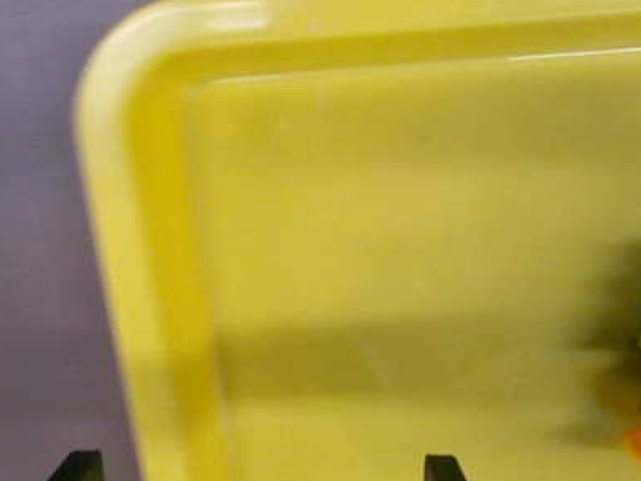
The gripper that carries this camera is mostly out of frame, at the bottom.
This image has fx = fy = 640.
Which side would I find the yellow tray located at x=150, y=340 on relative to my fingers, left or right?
left

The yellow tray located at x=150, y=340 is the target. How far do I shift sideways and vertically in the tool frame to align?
0.041 m to the left, then 0.024 m up

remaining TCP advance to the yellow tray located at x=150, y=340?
around 0.046 m

